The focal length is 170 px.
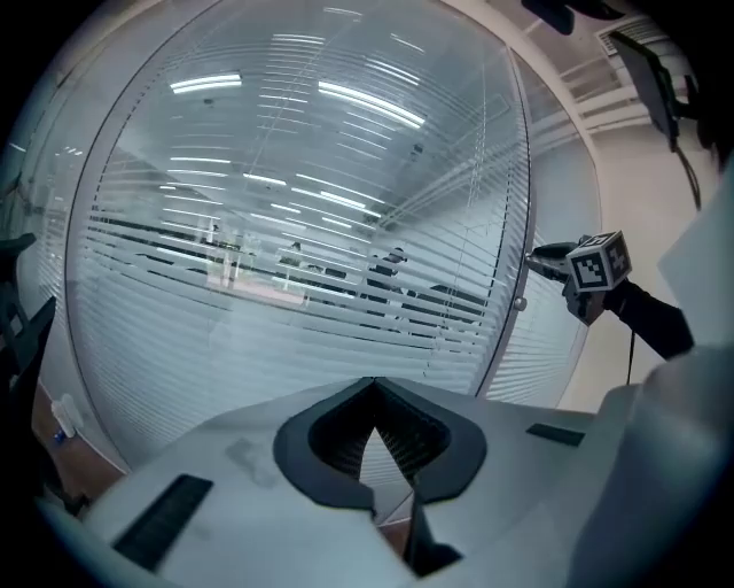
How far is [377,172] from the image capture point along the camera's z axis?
0.242 m

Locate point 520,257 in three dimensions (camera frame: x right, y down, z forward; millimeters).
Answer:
(373, -88, 346)

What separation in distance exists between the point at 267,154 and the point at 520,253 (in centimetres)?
56.0

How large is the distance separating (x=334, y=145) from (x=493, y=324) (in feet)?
1.561

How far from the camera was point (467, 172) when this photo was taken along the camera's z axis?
0.944ft

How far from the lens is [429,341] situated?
30.8 cm

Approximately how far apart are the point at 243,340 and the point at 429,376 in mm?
338

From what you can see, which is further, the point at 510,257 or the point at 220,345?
the point at 510,257

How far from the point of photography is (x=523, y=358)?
1.385ft

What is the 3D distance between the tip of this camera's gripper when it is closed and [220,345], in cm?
25.7

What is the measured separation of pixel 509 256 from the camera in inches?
13.39

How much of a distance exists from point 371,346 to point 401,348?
58mm

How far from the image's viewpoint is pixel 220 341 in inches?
8.27

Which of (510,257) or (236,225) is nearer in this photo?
(236,225)

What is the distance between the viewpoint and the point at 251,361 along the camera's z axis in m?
0.226

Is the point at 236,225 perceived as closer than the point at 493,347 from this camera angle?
Yes

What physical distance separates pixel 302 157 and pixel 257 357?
30.7 centimetres

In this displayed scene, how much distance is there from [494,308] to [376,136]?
16.61 inches

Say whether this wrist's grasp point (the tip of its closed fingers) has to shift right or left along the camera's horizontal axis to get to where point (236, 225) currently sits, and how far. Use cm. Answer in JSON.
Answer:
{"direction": "left", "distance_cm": 19.5}

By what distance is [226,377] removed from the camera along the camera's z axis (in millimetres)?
217

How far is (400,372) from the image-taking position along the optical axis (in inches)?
11.73

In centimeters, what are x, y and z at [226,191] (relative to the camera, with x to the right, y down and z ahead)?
(-20.6, -14.7, 18.6)

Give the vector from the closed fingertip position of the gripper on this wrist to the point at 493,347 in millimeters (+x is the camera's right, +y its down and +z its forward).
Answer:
(288, 76, 242)

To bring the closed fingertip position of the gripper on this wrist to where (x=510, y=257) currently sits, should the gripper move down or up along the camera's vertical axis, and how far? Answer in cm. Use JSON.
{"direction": "up", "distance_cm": 13.8}

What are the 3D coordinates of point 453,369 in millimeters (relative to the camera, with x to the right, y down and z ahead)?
(181, 164, 336)
